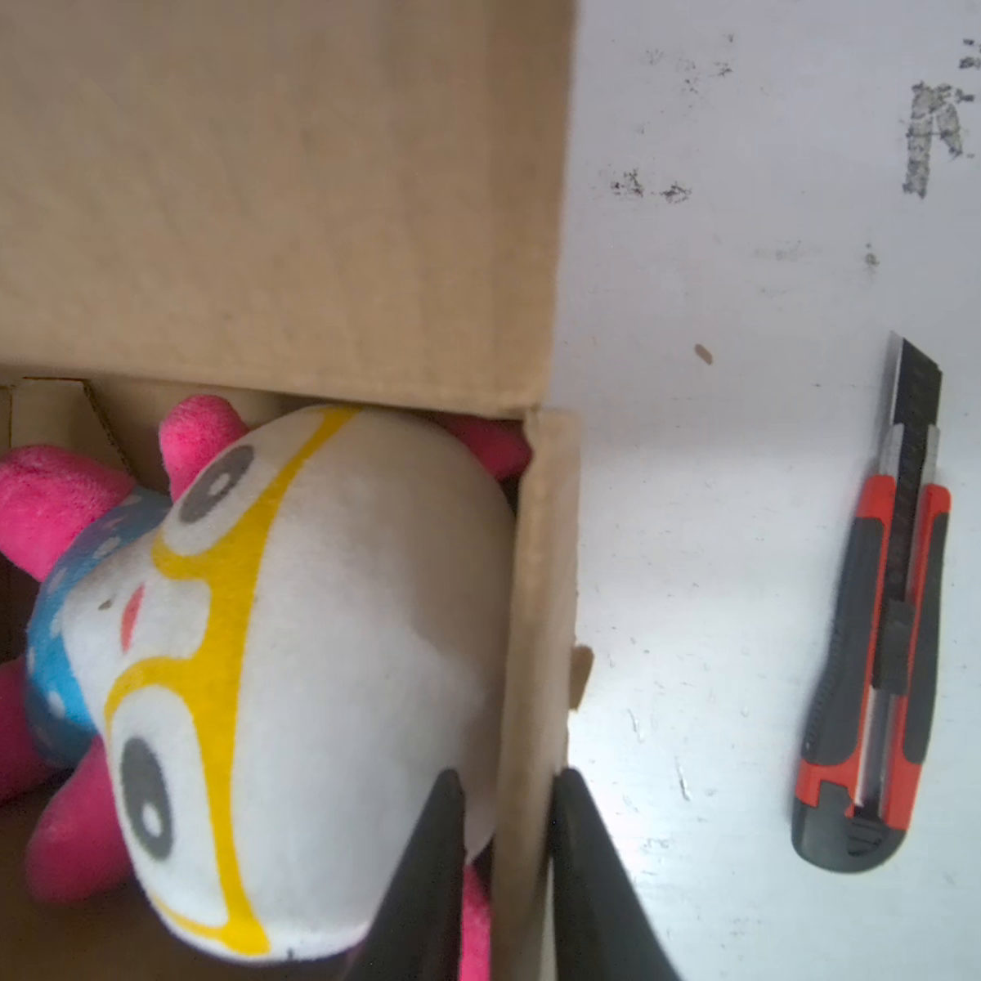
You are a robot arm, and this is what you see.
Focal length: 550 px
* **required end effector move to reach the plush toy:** Left by 4.0cm, up by 2.0cm, forward by 0.6cm
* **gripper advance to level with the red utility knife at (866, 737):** 8.1cm
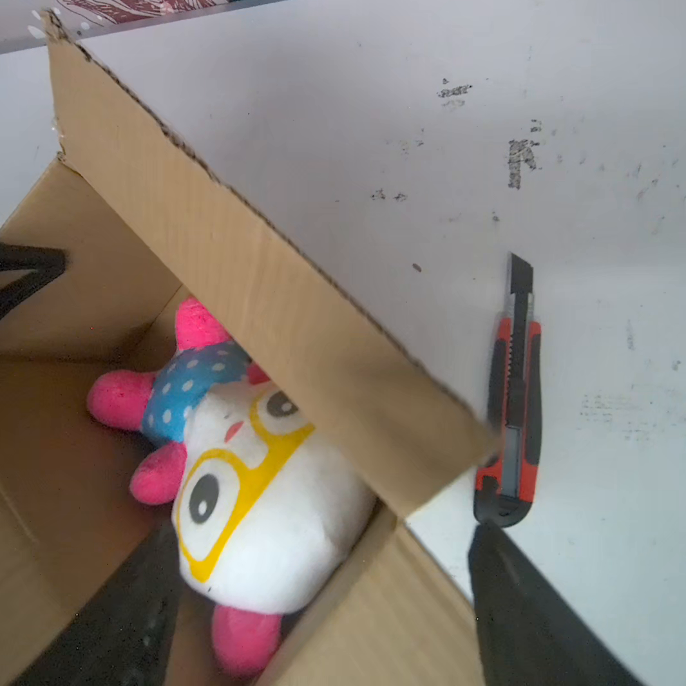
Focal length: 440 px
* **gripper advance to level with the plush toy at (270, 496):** 7.1cm
